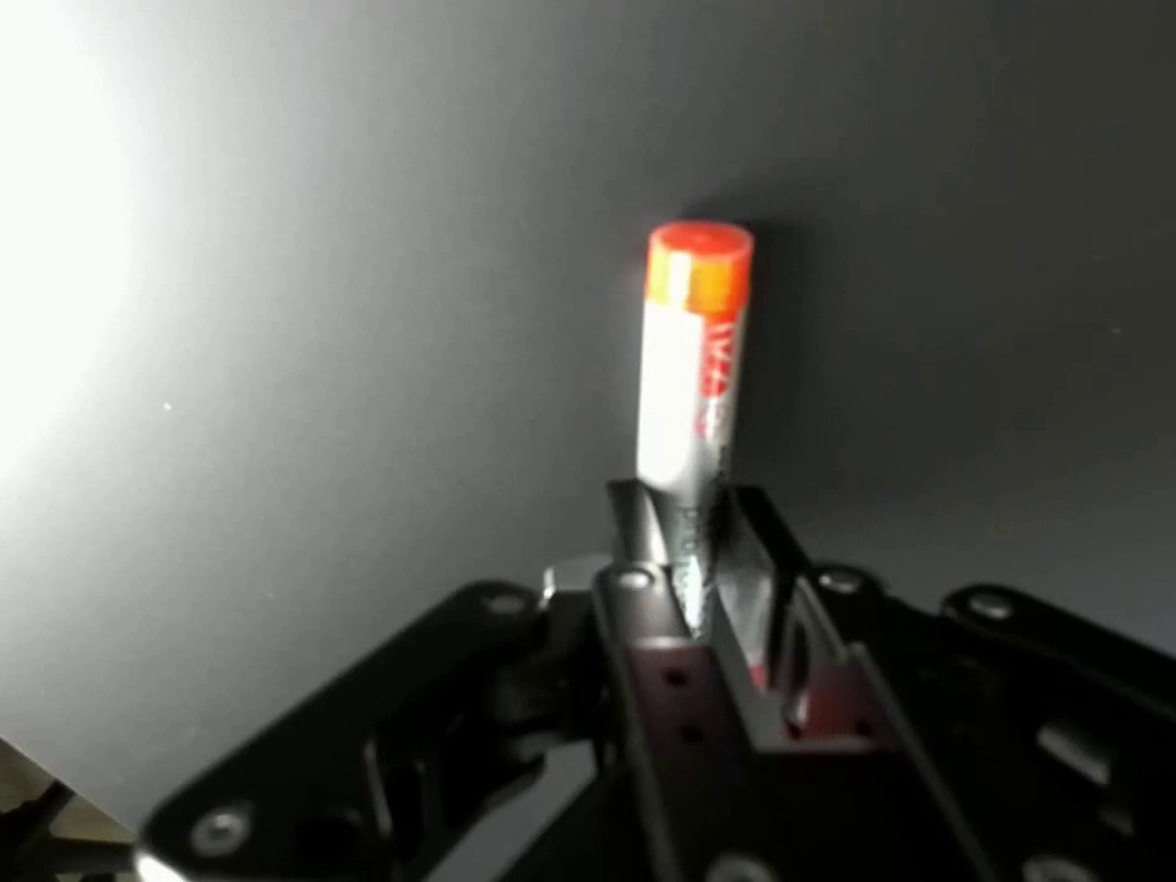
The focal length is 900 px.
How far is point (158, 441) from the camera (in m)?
0.187
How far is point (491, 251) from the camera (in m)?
0.164
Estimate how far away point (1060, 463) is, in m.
0.188
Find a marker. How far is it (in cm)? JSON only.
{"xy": [701, 249], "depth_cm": 14.4}
